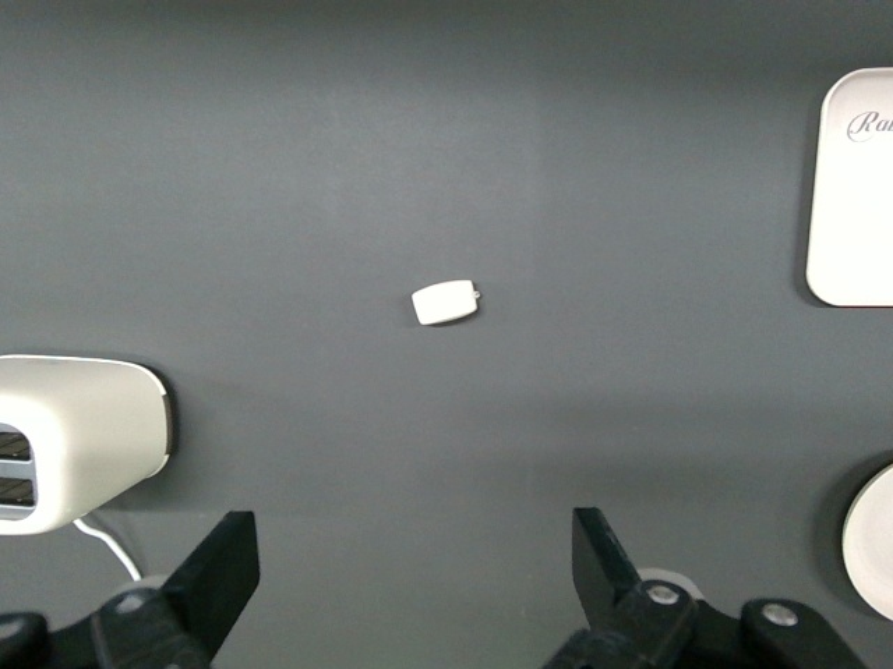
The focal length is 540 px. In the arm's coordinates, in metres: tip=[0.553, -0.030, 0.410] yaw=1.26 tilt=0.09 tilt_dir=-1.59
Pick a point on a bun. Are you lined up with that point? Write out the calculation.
Bun: pixel (447, 301)
Going straight down, the gripper lands at: (476, 354)
Gap right in the image: about -0.028 m
Gap up in the image: about 0.057 m
Image right, in the arm's axes = (cos(yaw), sin(yaw)) = (cos(1.26), sin(1.26)) = (0.306, 0.952)
Image up, in the arm's axes = (-sin(yaw), cos(yaw)) = (-0.952, 0.306)
Move = gap right * image right + gap up * image up = -0.028 * (0.306, 0.952) + 0.057 * (-0.952, 0.306) = (-0.063, -0.009) m
Target = tip + move = (0.553, -0.030) + (-0.063, -0.009) = (0.490, -0.039) m
Distance to move = sqrt((-0.063)^2 + (-0.009)^2) = 0.064 m
Lined up (within 0.02 m)? 0.064 >= 0.02, so no
